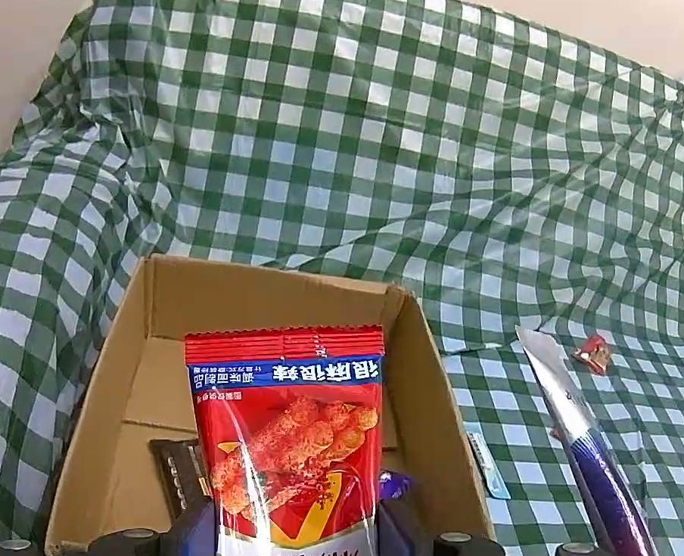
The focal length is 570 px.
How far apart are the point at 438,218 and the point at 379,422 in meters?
0.630

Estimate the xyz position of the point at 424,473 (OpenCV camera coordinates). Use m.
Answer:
(0.070, 0.160, 0.442)

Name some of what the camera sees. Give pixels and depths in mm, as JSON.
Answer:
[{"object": "cardboard box", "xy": [89, 474], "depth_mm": 343}, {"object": "dark packet", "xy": [180, 474], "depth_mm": 409}, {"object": "red snack bag", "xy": [293, 474], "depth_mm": 146}, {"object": "green checked cloth", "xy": [392, 172], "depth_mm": 810}]

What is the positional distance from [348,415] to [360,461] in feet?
0.045

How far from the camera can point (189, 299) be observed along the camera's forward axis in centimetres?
55.1

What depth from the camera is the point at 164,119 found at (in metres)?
0.741

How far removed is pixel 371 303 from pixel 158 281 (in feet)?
0.701

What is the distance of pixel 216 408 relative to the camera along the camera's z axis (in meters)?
0.154

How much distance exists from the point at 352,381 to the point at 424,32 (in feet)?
2.427

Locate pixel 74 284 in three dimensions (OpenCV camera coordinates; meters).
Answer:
(-0.251, 0.000, 0.491)

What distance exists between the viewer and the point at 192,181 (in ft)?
2.524

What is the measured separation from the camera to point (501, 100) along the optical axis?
811mm

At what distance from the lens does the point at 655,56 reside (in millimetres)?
914

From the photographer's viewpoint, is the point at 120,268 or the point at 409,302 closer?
the point at 409,302

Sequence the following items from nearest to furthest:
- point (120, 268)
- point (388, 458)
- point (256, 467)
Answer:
point (256, 467) < point (388, 458) < point (120, 268)

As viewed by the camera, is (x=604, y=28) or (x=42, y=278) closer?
(x=42, y=278)

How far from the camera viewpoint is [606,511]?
164 millimetres

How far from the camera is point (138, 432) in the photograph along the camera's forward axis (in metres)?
0.451
